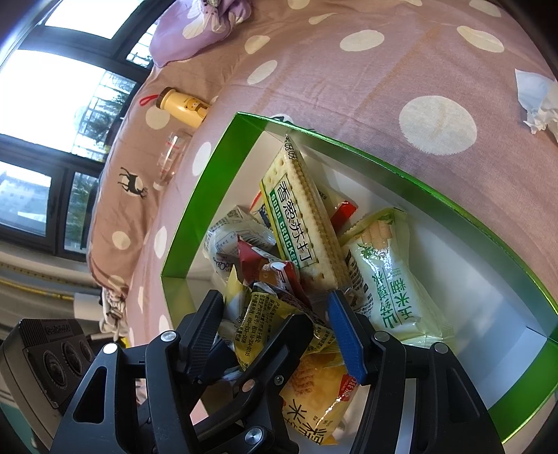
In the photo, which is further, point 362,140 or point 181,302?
point 181,302

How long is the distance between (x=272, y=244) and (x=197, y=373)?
0.12 m

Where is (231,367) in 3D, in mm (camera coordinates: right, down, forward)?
(-33, 90, 130)

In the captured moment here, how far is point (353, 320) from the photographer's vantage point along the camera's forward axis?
8.5cm

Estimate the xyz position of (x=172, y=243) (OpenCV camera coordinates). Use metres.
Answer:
(-0.110, 0.005, 0.206)

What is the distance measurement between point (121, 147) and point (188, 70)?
0.27 m

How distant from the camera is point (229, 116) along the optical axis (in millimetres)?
324

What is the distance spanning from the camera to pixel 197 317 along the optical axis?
8.7 centimetres

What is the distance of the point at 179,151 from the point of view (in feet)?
1.49

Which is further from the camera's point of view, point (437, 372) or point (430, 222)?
point (430, 222)

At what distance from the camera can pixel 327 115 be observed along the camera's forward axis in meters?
0.19

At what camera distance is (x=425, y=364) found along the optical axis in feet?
0.19

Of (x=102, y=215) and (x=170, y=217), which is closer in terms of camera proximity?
(x=170, y=217)

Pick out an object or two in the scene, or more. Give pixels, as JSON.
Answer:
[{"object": "lilac floral pillow", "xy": [202, 27]}]

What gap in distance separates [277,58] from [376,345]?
419 mm

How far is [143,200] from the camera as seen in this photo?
0.52 meters

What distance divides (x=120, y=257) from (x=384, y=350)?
2.514ft

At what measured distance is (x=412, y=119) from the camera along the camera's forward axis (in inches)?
5.18
